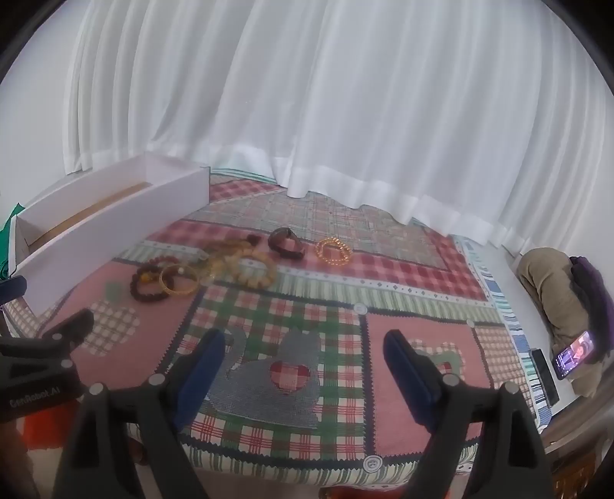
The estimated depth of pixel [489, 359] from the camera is 306 mm.
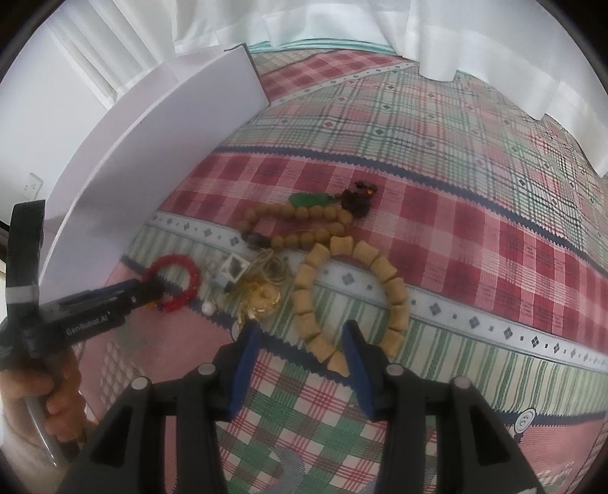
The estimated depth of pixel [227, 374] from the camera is 77 mm.
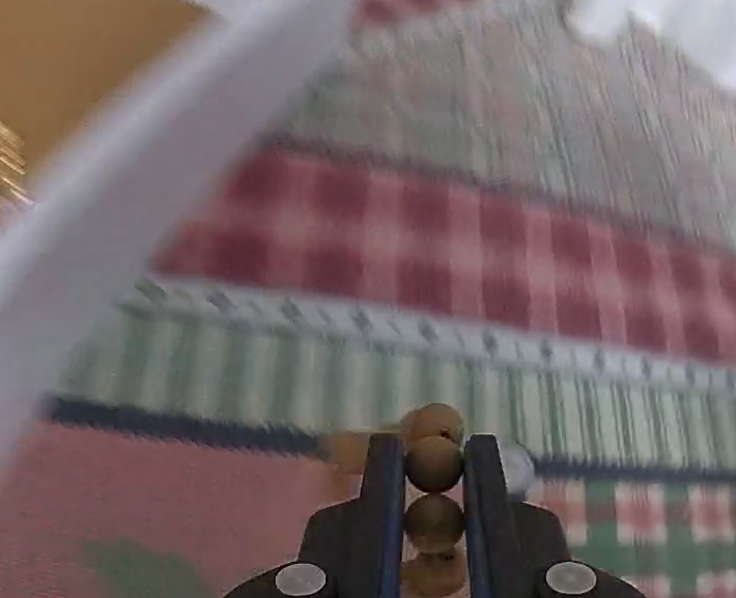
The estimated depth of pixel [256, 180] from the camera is 328 mm.
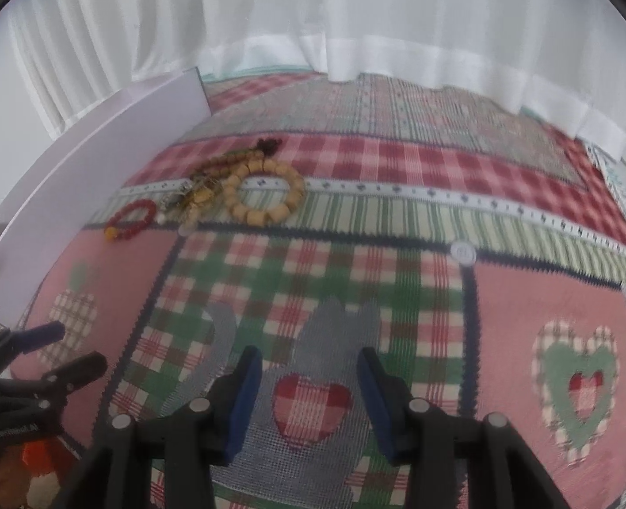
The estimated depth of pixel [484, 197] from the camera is 226 mm.
